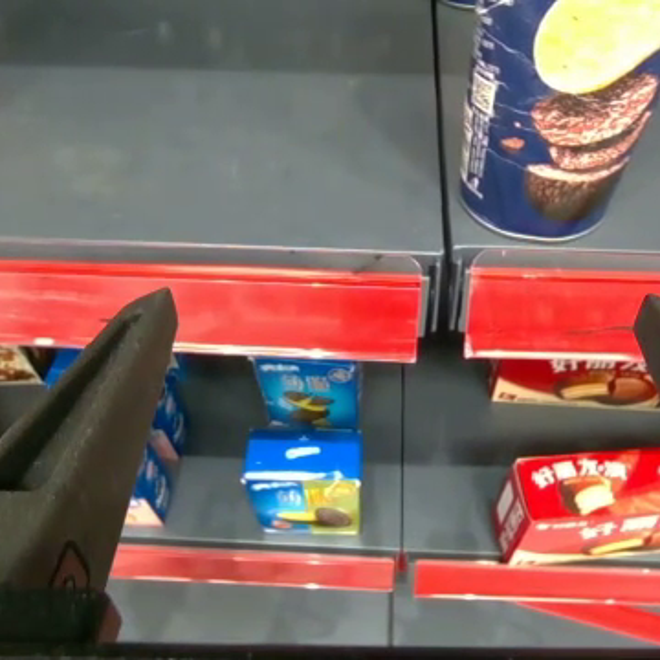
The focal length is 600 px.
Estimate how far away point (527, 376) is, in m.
0.756
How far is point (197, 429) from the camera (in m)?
0.782
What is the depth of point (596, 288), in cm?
27.0
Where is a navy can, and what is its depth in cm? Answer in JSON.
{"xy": [572, 55], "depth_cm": 20.6}
